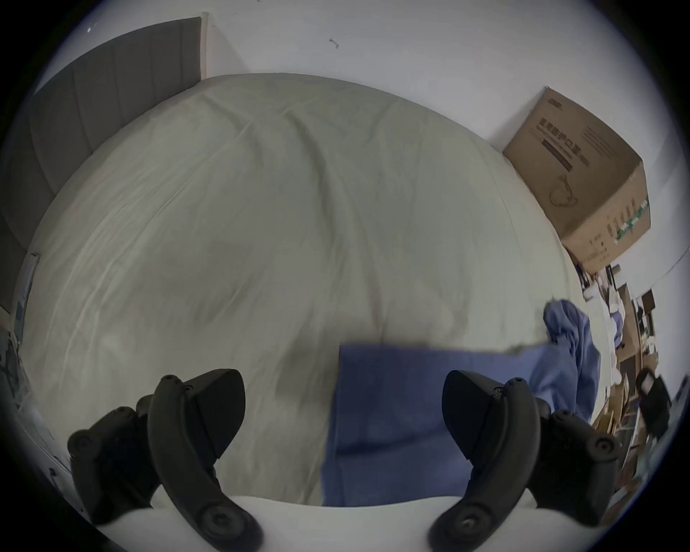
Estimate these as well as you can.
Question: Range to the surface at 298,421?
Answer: Roughly 108 millimetres from the viewpoint.

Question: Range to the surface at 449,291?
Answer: Roughly 183 millimetres from the viewpoint.

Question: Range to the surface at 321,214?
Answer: Roughly 188 millimetres from the viewpoint.

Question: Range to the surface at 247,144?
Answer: Roughly 220 millimetres from the viewpoint.

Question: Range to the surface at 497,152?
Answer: Roughly 650 millimetres from the viewpoint.

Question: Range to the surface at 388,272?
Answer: Roughly 175 millimetres from the viewpoint.

